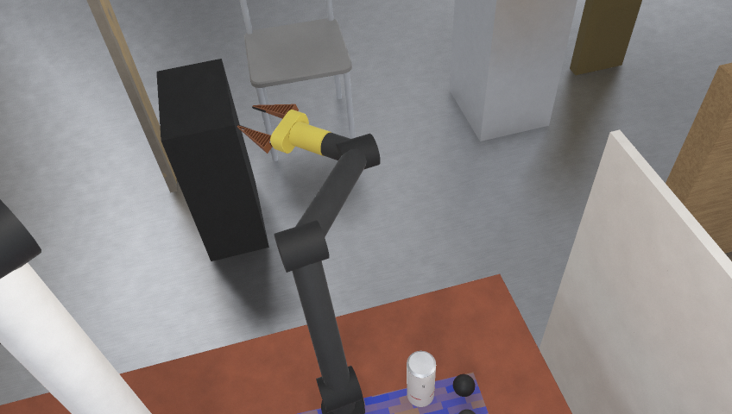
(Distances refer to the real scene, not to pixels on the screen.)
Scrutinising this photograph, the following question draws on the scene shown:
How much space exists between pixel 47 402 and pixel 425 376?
0.771 metres

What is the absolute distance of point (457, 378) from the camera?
1.170 metres

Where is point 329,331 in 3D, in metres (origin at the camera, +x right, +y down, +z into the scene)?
(-0.060, 0.205, 0.997)

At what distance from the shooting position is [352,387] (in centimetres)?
107.4

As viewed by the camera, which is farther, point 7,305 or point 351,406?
point 351,406

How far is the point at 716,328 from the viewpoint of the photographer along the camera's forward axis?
38.10 inches

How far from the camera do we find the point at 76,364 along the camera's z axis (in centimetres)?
72.3

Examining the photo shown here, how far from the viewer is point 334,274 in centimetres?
243.3

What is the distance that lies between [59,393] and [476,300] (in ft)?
2.797

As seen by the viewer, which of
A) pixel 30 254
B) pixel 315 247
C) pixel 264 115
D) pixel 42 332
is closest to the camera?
pixel 30 254

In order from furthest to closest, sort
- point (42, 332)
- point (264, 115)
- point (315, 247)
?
point (264, 115)
point (315, 247)
point (42, 332)

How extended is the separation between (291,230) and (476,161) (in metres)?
2.018

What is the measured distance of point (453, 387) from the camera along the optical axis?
3.846 feet

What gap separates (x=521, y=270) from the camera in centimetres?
239.8

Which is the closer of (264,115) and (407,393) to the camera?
(407,393)

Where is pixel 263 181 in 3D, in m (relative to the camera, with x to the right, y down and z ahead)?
(-0.473, -0.118, 2.803)

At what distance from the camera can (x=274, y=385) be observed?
1222 millimetres

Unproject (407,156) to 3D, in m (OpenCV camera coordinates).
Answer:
(0.198, -0.238, 2.861)

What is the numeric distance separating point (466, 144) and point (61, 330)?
2.392 m

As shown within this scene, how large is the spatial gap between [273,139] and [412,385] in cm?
54.3

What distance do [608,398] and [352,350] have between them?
61.8 centimetres

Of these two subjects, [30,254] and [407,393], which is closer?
[30,254]

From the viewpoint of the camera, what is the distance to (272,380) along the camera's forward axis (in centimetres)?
123.0
